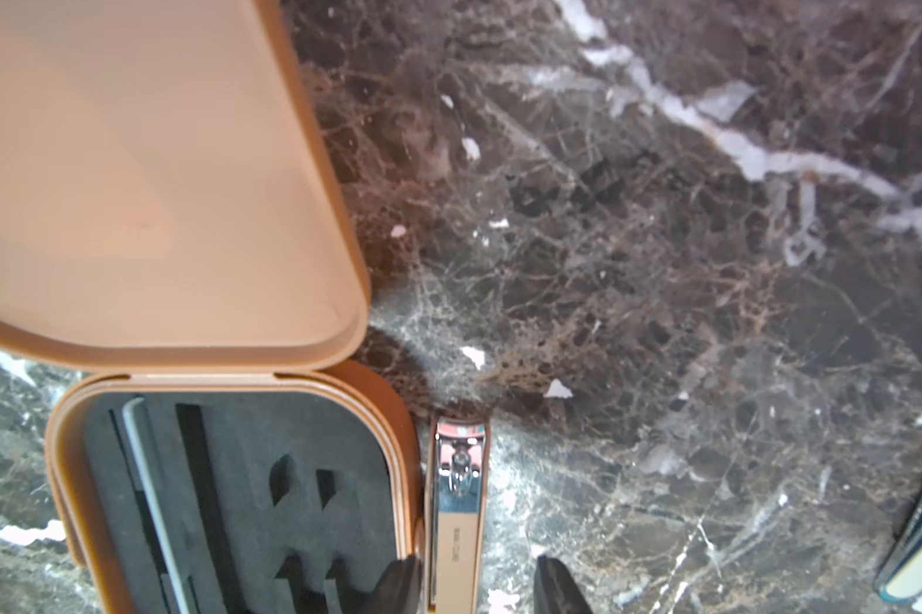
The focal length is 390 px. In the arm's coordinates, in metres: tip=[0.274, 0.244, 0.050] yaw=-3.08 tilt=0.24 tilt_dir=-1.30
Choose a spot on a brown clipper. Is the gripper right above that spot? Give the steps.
Brown clipper: pixel (457, 541)
Spot straight below the gripper: (479, 511)
Offset right in the image ≈ -0.007 m
Offset up in the image ≈ -0.011 m
Image right, in the arm's axes = (cos(yaw), sin(yaw)) = (cos(-3.08), sin(-3.08)) = (-0.998, -0.062)
Image up, in the arm's axes = (-sin(yaw), cos(yaw)) = (0.062, -0.998)
Move = offset right × image right + offset up × image up = -0.007 × (-0.998, -0.062) + (-0.011) × (0.062, -0.998) = (0.006, 0.011) m
Target = tip + move = (0.274, 0.244) + (0.006, 0.011) = (0.280, 0.255) m
Length of the move = √(0.006² + 0.011²) = 0.013 m
Lined up (within 0.02 m)? 0.013 < 0.02, so yes
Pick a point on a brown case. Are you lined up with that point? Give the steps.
Brown case: pixel (231, 519)
Spot straight below the gripper: (479, 511)
Offset right in the image ≈ -0.081 m
Offset up in the image ≈ -0.006 m
Image right, in the arm's axes = (cos(yaw), sin(yaw)) = (cos(-3.08), sin(-3.08)) = (-0.998, -0.062)
Image up, in the arm's axes = (-sin(yaw), cos(yaw)) = (0.062, -0.998)
Move = offset right × image right + offset up × image up = -0.081 × (-0.998, -0.062) + (-0.006) × (0.062, -0.998) = (0.080, 0.011) m
Target = tip + move = (0.274, 0.244) + (0.080, 0.011) = (0.354, 0.255) m
Length of the move = √(0.080² + 0.011²) = 0.081 m
Lined up (within 0.02 m)? 0.081 ≥ 0.02, so no
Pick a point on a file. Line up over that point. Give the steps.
File: pixel (165, 524)
Spot straight below the gripper: (479, 511)
Offset right in the image ≈ -0.102 m
Offset up in the image ≈ -0.007 m
Image right, in the arm's axes = (cos(yaw), sin(yaw)) = (cos(-3.08), sin(-3.08)) = (-0.998, -0.062)
Image up, in the arm's axes = (-sin(yaw), cos(yaw)) = (0.062, -0.998)
Move = offset right × image right + offset up × image up = -0.102 × (-0.998, -0.062) + (-0.007) × (0.062, -0.998) = (0.101, 0.013) m
Target = tip + move = (0.274, 0.244) + (0.101, 0.013) = (0.375, 0.257) m
Length of the move = √(0.101² + 0.013²) = 0.102 m
Lined up to begin with (within 0.02 m)? 0.102 ≥ 0.02, so no
